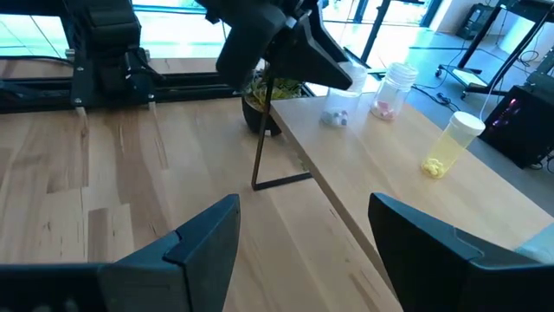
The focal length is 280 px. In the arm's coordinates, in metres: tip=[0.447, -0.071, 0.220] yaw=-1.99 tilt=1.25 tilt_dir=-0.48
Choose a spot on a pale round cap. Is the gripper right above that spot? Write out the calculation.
Pale round cap: pixel (464, 120)
Going straight down, the gripper lands: below the picture
Error right in the picture ≈ 0.146 m
Error up in the picture ≈ 0.127 m
Picture right, in the arm's axes = (cos(yaw), sin(yaw)) = (cos(-1.99), sin(-1.99)) = (-0.407, -0.913)
Picture up, in the arm's axes = (-sin(yaw), cos(yaw)) = (0.913, -0.407)
Move = error right × picture right + error up × picture up = 0.146 × (-0.407, -0.913) + 0.127 × (0.913, -0.407) = (0.057, -0.185) m
Target = tip + move = (0.447, -0.071) + (0.057, -0.185) = (0.504, -0.256) m
Distance to move = √(0.057² + (-0.185)²) = 0.194 m
Lined up (within 0.02 m)? 0.194 ≥ 0.02, so no
